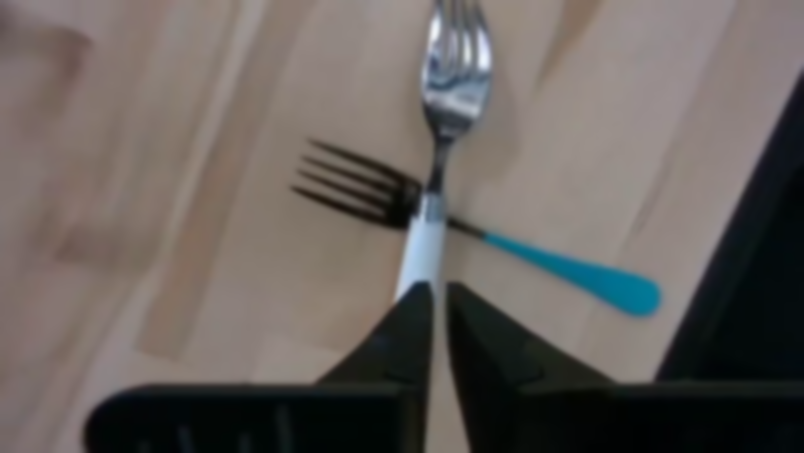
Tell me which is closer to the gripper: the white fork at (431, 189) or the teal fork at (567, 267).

The white fork.

